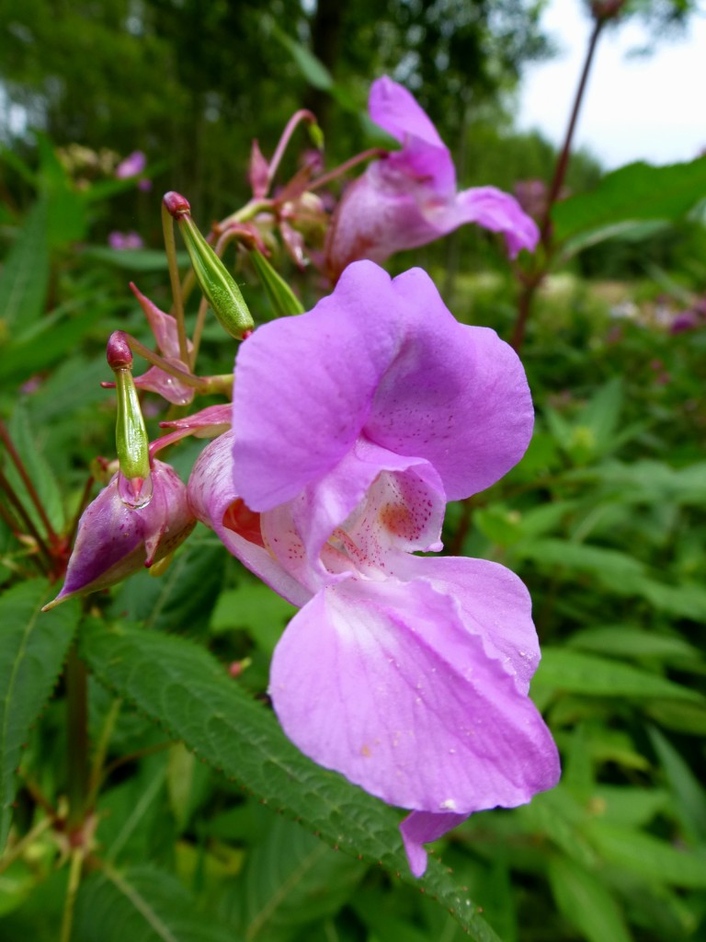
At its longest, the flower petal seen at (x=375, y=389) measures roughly 2.7 cm.
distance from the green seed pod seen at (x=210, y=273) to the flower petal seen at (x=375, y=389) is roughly 2.0 cm
